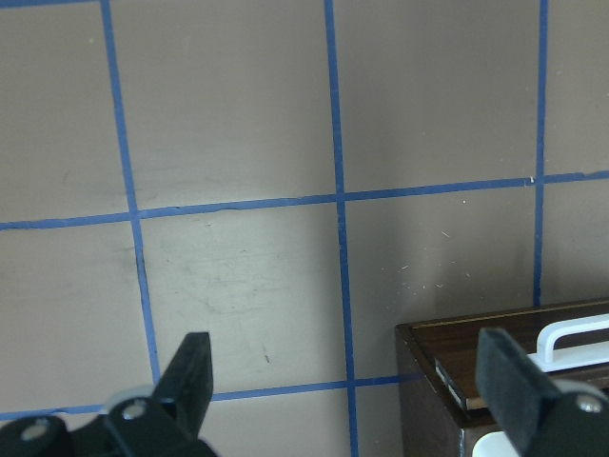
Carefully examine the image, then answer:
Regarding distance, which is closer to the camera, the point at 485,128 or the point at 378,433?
the point at 485,128

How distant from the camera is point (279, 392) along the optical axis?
56.4cm

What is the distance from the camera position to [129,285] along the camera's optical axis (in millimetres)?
531

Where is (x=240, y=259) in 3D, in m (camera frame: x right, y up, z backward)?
(-0.086, -0.039, -0.533)

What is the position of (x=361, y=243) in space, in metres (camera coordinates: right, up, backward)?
(0.059, -0.019, -0.537)

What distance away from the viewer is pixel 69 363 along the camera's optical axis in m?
0.544

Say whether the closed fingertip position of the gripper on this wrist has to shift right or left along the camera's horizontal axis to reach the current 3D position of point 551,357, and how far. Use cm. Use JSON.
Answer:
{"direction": "right", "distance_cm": 20.3}

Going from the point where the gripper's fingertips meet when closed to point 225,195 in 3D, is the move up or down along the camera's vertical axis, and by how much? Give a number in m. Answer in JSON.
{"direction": "up", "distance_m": 0.075}

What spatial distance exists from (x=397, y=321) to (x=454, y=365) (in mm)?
134

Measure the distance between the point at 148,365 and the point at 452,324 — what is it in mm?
376

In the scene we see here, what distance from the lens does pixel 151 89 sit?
1.623ft

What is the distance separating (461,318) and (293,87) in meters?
0.345

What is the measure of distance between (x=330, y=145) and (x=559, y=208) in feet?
0.952

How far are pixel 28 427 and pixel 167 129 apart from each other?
1.478 feet

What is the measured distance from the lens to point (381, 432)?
58.1 centimetres

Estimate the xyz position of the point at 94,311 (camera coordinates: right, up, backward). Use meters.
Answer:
(-0.262, -0.102, -0.534)

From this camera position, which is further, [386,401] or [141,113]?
[386,401]

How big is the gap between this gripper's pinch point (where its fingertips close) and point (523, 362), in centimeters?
6.1

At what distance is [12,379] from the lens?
0.543 m

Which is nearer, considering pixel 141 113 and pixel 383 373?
pixel 141 113

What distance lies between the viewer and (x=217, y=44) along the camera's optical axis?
490 mm

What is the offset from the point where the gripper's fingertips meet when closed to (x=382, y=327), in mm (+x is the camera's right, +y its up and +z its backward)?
(76, -87, -397)

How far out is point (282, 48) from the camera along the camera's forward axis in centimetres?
49.4

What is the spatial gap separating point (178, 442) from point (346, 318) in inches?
18.91

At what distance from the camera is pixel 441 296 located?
553mm
